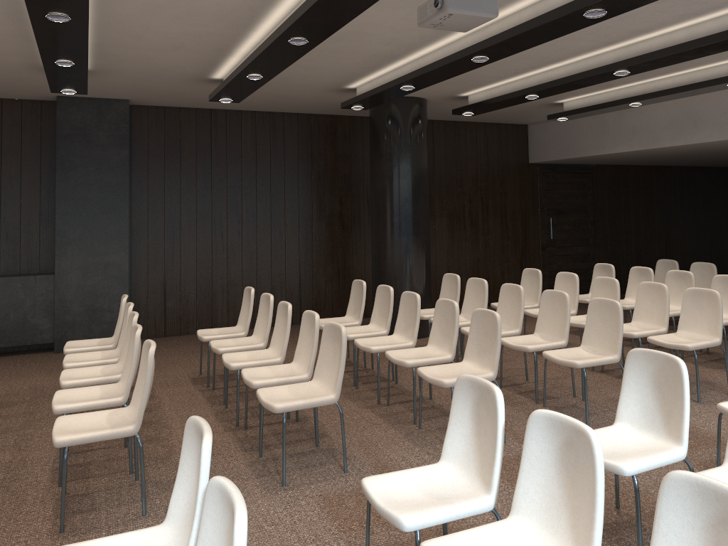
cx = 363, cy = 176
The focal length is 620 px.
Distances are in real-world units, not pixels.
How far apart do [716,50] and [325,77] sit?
12.4 feet

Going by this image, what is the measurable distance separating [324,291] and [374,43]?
16.0 ft

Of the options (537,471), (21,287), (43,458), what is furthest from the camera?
(21,287)

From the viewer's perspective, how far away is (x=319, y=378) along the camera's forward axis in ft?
14.2

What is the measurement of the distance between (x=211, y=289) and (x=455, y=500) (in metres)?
6.66

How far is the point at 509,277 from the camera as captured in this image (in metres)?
10.8

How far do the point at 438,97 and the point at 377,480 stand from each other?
6078 millimetres

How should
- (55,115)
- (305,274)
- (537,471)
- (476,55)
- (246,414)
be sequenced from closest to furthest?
(537,471), (246,414), (476,55), (55,115), (305,274)

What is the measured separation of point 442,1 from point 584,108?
519 cm

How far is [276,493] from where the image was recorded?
369cm

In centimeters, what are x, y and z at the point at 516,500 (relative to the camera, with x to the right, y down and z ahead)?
(59, 125, 240)

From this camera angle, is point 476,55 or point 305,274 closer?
point 476,55

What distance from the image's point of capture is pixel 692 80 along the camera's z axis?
22.9 ft

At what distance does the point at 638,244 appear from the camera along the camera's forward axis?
1208 cm

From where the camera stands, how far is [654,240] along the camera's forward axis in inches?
482

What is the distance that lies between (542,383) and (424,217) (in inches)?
113

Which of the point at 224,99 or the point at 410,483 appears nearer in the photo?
the point at 410,483

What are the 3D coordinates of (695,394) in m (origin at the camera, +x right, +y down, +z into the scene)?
(2.92, 1.92, 5.49)

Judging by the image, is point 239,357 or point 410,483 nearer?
point 410,483

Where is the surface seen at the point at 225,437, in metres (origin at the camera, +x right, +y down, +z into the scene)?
(-1.03, 1.94, 4.63)

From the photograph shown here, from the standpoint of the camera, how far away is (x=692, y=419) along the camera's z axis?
4854 mm

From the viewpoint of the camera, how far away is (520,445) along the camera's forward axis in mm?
4377

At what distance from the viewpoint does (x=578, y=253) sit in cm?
1148
